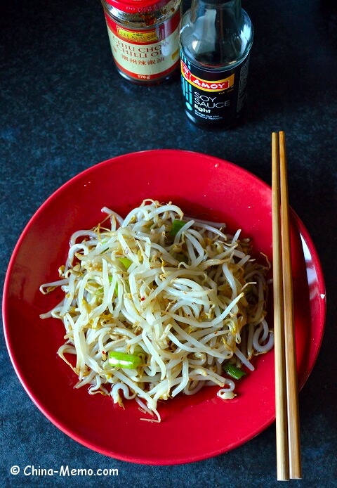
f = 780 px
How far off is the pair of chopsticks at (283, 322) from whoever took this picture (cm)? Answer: around 52.8 cm
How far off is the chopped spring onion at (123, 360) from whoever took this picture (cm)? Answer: around 54.1 cm
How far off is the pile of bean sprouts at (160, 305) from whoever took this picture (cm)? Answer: around 54.2 cm
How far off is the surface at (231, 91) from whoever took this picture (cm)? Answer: around 58.3 cm
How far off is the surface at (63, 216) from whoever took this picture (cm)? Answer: around 58.5 cm
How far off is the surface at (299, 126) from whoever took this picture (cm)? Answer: around 63.9 cm
